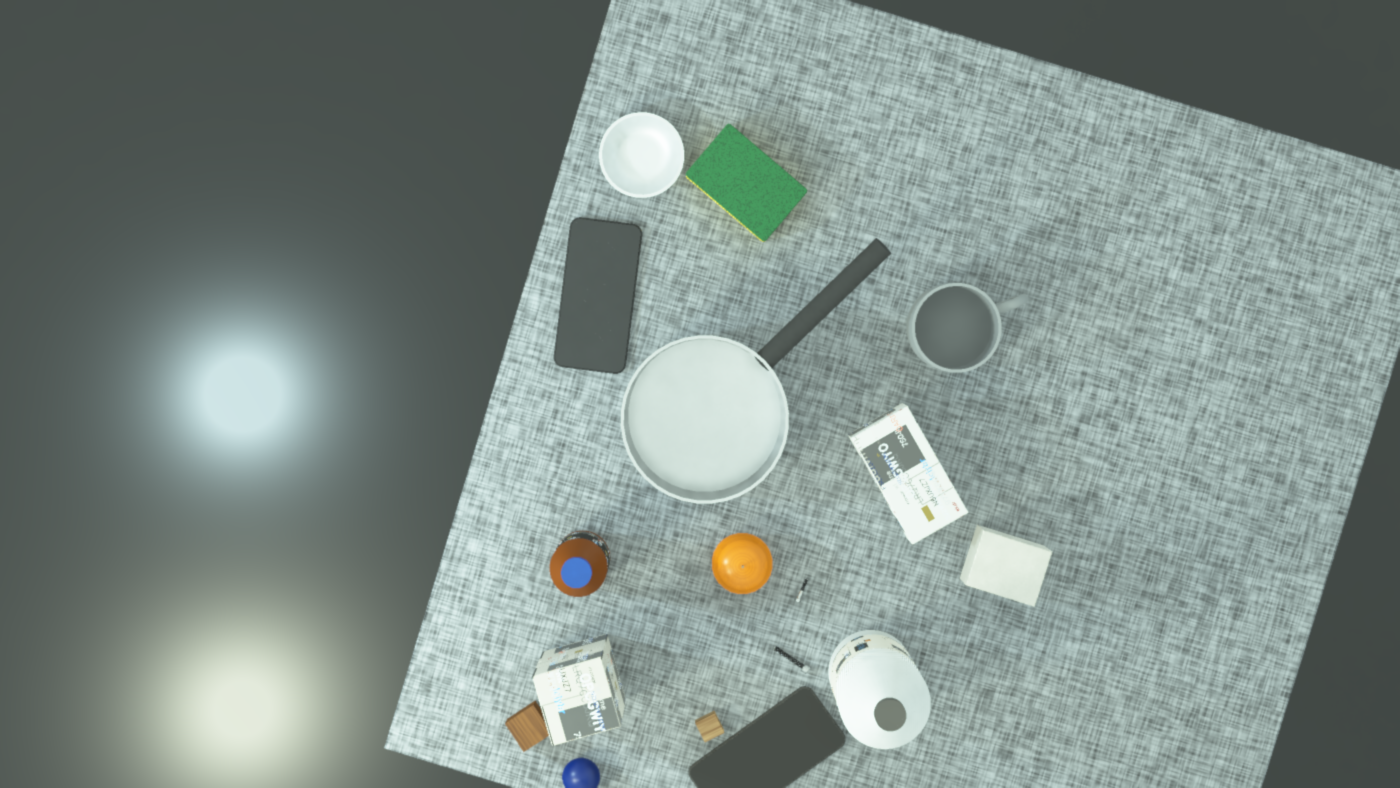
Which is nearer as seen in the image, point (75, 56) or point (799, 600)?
point (799, 600)

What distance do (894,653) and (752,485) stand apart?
22.8cm

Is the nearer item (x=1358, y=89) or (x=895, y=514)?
(x=895, y=514)

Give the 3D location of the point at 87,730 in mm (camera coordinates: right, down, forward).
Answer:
(-780, 429, 3664)

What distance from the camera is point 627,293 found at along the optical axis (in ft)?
9.789

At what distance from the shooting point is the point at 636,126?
9.765 feet

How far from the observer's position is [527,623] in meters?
3.004

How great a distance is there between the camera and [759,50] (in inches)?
117.44

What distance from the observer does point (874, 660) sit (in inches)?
109.10

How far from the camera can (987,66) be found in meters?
2.984

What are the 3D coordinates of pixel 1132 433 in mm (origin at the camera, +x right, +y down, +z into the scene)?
(451, 41, 2998)

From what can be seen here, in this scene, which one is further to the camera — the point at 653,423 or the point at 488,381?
the point at 488,381

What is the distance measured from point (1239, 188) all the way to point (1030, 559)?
44.7 centimetres

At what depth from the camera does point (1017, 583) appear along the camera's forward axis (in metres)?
2.933

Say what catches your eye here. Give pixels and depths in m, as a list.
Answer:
- bowl (641,155): 2.983 m
- bottle (580,563): 2.842 m

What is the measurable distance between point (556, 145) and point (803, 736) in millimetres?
971

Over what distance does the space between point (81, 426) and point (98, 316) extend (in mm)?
141

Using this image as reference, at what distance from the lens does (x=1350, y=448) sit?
299.8 cm
